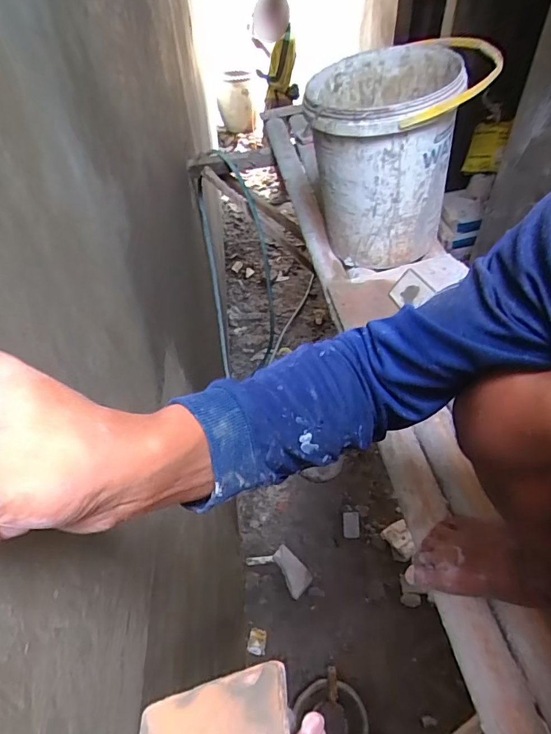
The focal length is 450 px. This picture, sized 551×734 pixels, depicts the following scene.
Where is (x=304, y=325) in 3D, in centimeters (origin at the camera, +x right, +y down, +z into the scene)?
(18.7, -26.7, 289.8)

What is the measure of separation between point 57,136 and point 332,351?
0.374 m

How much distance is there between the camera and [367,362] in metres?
0.368

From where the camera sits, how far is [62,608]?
1.226 ft

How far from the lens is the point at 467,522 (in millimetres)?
644

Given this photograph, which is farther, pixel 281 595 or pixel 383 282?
pixel 281 595

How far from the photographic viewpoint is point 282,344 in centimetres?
280.2

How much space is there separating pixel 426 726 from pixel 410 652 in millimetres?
219

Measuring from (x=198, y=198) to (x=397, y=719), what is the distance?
204.9 cm

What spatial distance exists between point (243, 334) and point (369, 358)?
2.524 metres

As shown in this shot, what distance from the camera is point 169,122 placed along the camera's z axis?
1352 mm

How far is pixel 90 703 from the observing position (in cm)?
41.3

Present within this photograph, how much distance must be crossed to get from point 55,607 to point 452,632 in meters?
0.507

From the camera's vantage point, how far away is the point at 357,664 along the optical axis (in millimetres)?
1681

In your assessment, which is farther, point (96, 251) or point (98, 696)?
point (96, 251)

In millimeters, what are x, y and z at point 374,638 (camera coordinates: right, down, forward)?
(385, 1052, 1732)

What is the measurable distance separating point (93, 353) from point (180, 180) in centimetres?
130.2

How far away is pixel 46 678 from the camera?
0.342 meters

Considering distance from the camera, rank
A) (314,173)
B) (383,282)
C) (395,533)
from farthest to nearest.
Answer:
(395,533) → (314,173) → (383,282)

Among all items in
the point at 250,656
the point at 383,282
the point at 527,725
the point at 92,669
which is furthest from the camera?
the point at 250,656

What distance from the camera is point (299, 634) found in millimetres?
1765

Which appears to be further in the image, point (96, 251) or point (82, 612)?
point (96, 251)

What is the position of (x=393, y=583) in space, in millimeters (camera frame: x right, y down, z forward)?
(485, 888, 1828)
